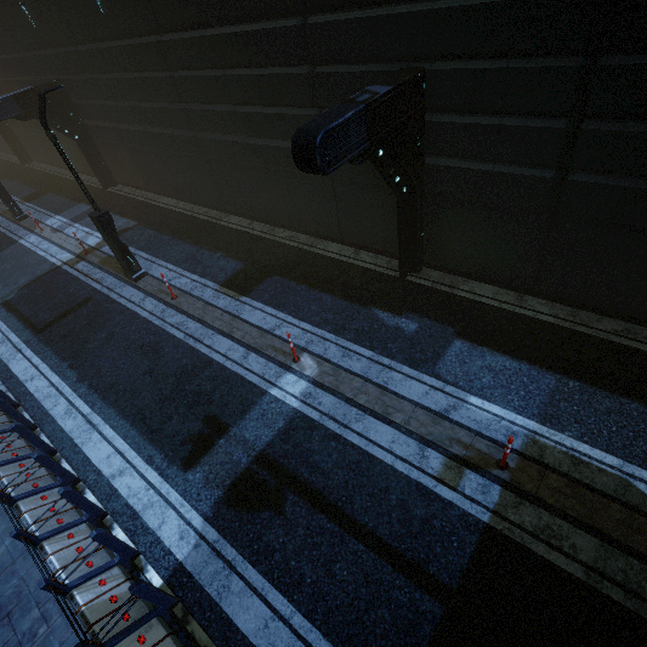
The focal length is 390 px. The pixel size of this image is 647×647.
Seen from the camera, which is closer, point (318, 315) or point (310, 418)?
point (310, 418)

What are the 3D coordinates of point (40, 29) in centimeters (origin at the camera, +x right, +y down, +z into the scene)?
(-1186, -1226, 1665)

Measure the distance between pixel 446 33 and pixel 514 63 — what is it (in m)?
1.40

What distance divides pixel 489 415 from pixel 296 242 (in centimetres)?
869

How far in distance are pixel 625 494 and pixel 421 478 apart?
319 cm

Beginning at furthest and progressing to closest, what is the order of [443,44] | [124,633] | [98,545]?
[443,44] → [98,545] → [124,633]

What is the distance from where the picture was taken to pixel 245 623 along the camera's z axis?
576 centimetres

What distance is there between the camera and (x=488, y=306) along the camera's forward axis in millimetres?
9815

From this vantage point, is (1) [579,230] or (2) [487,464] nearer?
(2) [487,464]

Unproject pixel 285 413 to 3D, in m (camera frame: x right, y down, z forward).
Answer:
(-0.83, 1.99, 8.47)

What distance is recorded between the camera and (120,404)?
9477 millimetres

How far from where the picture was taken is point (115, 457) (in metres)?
8.37

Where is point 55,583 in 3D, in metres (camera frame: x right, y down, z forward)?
(-3.98, 3.86, 5.56)

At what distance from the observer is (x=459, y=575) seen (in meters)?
5.77

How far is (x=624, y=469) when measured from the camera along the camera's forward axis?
6506mm

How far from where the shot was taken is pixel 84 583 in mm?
5971

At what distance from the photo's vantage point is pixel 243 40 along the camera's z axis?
1042cm

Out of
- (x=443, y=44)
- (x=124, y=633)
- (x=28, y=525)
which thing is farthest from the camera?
(x=443, y=44)

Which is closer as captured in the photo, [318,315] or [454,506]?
[454,506]

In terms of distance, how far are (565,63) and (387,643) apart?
950cm

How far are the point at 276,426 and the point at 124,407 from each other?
13.2 ft

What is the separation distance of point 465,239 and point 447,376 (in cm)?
387

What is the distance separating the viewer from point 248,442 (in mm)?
8088
